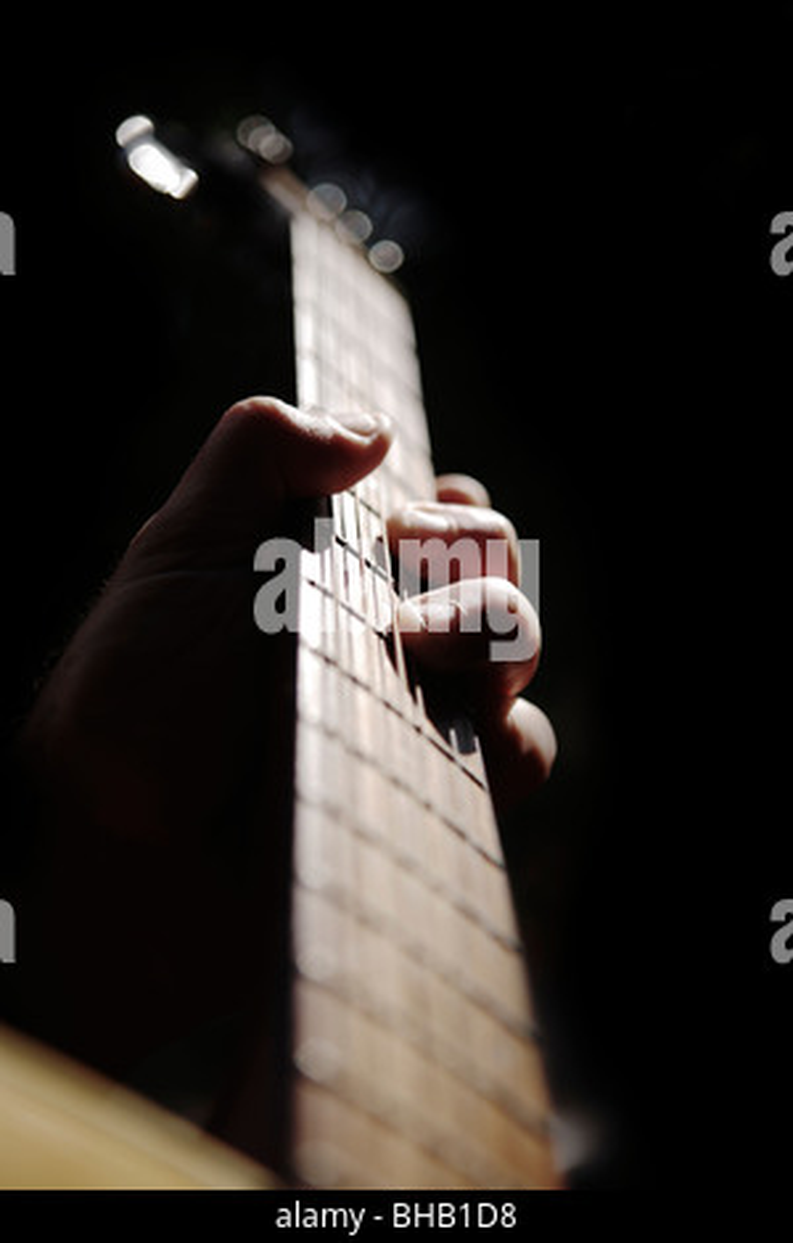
What distance is there between the tuning peg seen at (x=154, y=160) and the guitar headstock seen at (x=247, y=175)?
A. 4 cm
B. 7 cm
=> A
